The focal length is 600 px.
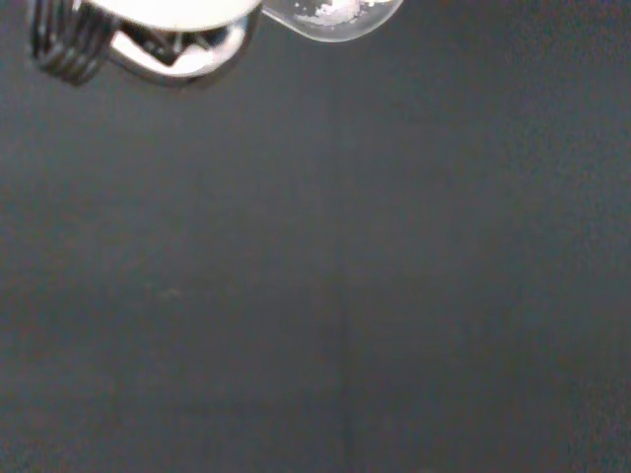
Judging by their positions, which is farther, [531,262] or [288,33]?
[288,33]

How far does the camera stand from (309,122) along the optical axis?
0.41 metres

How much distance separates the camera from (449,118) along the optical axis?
444 millimetres

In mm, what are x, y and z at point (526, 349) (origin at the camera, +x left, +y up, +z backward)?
(-127, -68, -370)

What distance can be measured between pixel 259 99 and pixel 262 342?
0.570 feet

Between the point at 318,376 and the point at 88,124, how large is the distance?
21.0 cm

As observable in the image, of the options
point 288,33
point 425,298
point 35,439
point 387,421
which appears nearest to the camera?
point 35,439

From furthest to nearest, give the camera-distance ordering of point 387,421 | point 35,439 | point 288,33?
1. point 288,33
2. point 387,421
3. point 35,439

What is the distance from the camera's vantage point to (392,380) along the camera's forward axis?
1.118ft

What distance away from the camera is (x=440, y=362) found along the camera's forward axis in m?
0.35

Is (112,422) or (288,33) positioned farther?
(288,33)

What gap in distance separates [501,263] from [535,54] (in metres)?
0.20

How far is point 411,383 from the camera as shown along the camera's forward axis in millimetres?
342

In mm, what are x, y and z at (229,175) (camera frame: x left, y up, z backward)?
(56, 39, -380)

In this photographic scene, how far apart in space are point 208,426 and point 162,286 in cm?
8.1

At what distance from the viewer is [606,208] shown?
0.44 m

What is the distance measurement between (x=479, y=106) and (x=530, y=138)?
0.04 meters

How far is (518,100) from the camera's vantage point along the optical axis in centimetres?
46.9

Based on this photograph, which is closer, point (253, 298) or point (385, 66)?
point (253, 298)

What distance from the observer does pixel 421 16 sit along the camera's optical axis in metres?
0.49

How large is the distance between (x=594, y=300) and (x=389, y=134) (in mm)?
175

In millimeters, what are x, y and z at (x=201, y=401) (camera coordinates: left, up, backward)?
(60, -85, -313)

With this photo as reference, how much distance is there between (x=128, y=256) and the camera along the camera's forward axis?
34.1 centimetres
